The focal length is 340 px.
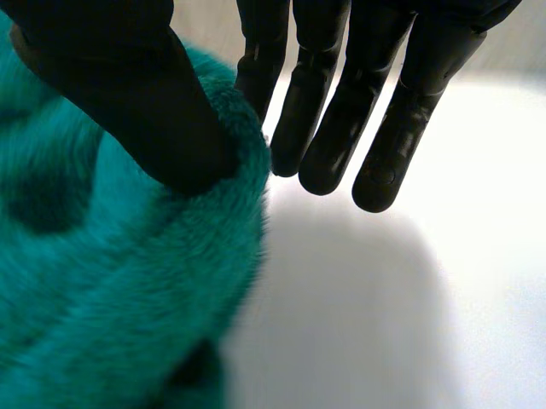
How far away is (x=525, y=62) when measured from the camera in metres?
0.583

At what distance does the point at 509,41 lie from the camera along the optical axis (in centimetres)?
56.9

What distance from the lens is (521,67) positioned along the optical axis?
58.8 centimetres

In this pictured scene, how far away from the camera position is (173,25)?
2.007ft

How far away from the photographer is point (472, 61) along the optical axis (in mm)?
591

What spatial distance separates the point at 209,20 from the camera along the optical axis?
600 mm

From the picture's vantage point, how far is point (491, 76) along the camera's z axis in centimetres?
60.3
